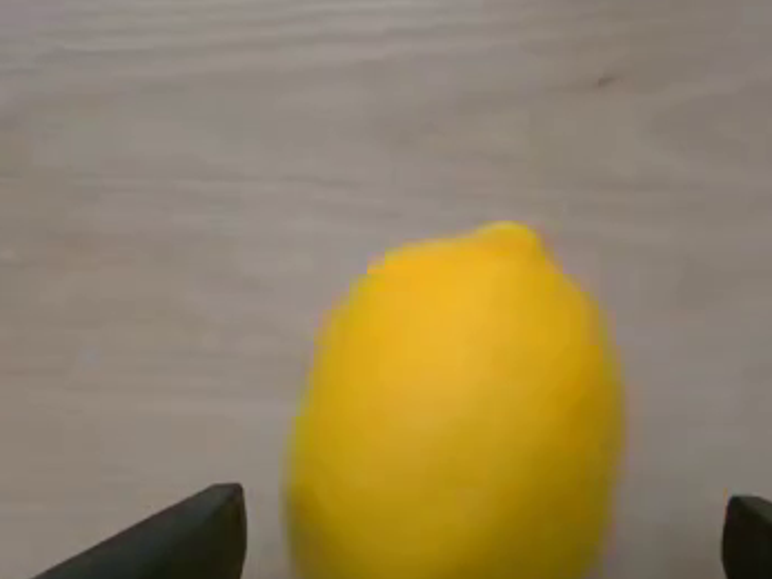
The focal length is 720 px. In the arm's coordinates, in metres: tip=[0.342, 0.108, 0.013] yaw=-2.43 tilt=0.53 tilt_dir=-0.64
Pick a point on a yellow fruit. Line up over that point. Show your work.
Yellow fruit: pixel (457, 437)
Going straight down, the gripper lands at: (494, 515)
Error right in the image ≈ -0.004 m
Error up in the image ≈ 0.010 m
Image right, in the arm's axes = (cos(yaw), sin(yaw)) = (cos(-2.43), sin(-2.43)) = (-0.757, -0.653)
Image up, in the arm's axes = (-sin(yaw), cos(yaw)) = (0.653, -0.757)
Move = error right × image right + error up × image up = -0.004 × (-0.757, -0.653) + 0.010 × (0.653, -0.757) = (0.010, -0.005) m
Goal = tip + move = (0.342, 0.108) + (0.010, -0.005) = (0.352, 0.103) m
Length of the move = √(0.010² + (-0.005)²) = 0.011 m
Lined up to begin with (within 0.02 m)? 0.011 < 0.02, so yes
